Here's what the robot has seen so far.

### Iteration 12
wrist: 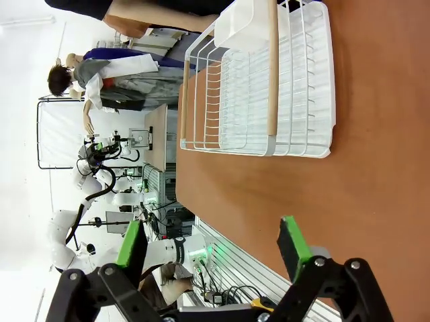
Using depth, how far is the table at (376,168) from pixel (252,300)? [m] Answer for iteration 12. approximately 0.601m
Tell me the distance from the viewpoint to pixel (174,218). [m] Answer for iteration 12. approximately 2.177m

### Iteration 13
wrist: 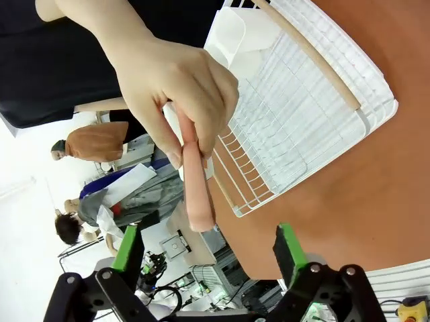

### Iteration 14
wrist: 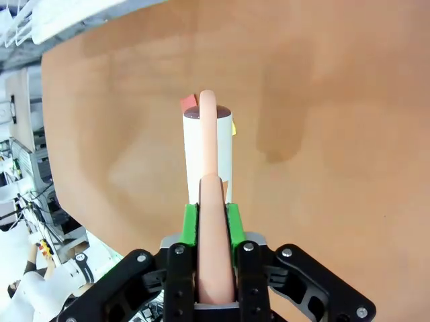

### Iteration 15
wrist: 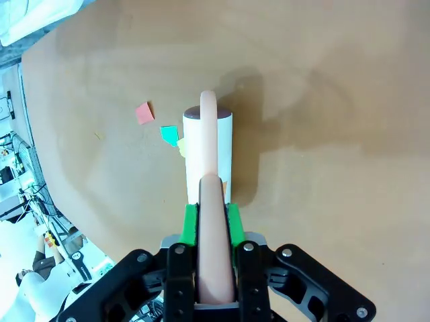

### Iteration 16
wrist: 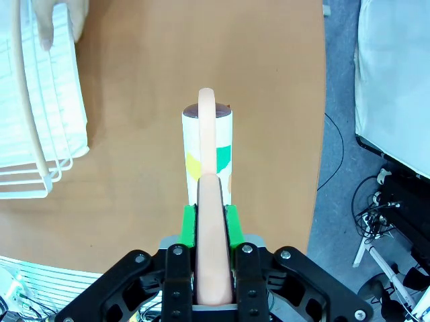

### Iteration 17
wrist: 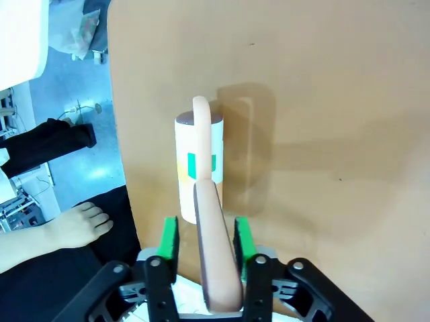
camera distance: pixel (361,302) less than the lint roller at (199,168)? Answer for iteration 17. nope
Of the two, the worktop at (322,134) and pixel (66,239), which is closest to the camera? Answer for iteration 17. the worktop at (322,134)
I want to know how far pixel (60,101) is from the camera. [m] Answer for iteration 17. approximately 1.850m
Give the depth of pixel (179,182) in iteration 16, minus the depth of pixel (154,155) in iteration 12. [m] -1.984m
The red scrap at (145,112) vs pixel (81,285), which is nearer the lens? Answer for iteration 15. the red scrap at (145,112)
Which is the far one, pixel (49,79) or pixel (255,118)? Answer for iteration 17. pixel (49,79)
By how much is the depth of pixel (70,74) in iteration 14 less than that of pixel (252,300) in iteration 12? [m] 0.130m
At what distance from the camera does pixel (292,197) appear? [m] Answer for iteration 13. approximately 0.626m
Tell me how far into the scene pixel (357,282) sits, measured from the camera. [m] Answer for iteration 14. approximately 0.270m
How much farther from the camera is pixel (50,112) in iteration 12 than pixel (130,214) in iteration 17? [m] 1.980m
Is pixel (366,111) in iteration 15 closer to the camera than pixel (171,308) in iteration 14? nope
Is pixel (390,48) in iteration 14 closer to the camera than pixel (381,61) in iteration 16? yep
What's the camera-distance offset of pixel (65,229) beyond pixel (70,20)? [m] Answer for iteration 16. approximately 0.166m
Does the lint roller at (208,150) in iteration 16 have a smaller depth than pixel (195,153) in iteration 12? yep
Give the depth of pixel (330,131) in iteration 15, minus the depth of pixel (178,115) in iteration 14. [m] -0.210m
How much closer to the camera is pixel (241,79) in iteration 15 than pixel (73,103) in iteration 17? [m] 1.524m
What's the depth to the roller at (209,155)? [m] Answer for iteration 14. approximately 0.169m
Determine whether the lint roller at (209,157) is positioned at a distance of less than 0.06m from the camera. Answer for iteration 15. nope
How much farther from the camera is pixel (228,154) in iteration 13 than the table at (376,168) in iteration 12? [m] 0.548m
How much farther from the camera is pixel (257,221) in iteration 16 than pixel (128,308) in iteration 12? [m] 0.359m
